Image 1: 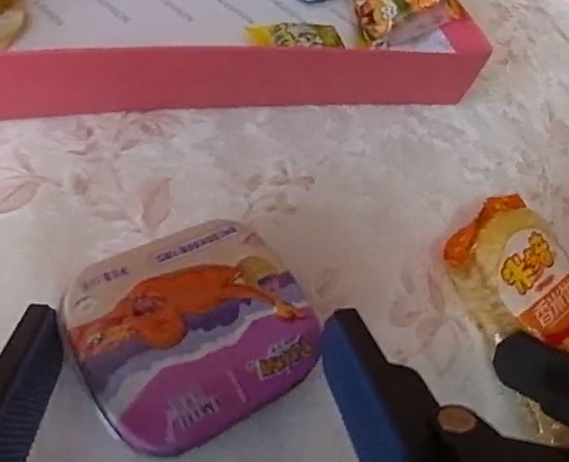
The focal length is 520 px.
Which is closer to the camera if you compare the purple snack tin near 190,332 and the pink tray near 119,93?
purple snack tin
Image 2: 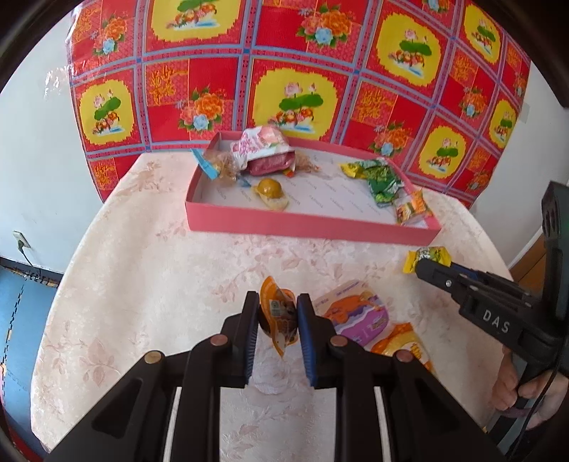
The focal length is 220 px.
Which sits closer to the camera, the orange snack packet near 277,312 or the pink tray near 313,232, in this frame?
orange snack packet
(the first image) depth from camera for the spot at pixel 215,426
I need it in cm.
10
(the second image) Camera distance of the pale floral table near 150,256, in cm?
16
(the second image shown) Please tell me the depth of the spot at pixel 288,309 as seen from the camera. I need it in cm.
11
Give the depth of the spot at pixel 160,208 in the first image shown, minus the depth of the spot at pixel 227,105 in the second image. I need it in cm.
-10
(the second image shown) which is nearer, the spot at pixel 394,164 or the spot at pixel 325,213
spot at pixel 325,213
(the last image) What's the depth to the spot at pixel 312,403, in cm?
11
